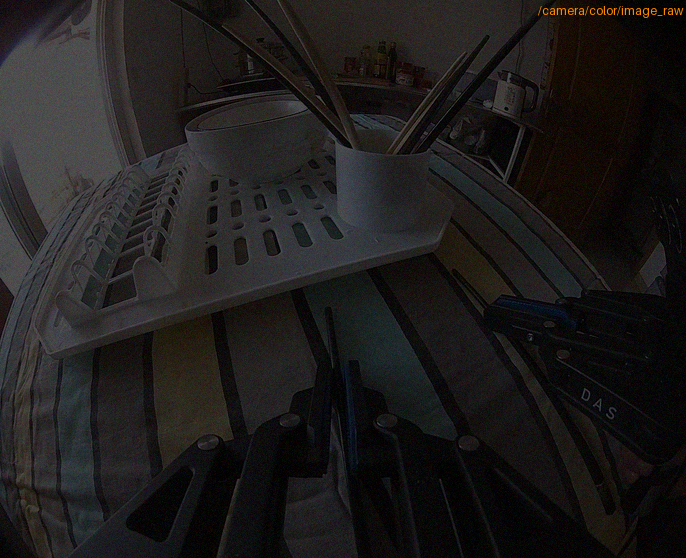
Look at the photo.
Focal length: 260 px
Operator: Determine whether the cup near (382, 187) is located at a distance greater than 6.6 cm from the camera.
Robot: Yes
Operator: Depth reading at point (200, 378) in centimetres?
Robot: Approximately 12.3 cm
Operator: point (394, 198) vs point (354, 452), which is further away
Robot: Point (394, 198)
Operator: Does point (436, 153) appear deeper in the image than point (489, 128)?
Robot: No
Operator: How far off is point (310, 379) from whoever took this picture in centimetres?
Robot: Approximately 12.8 cm
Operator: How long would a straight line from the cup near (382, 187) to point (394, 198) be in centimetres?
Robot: Approximately 1.1 cm
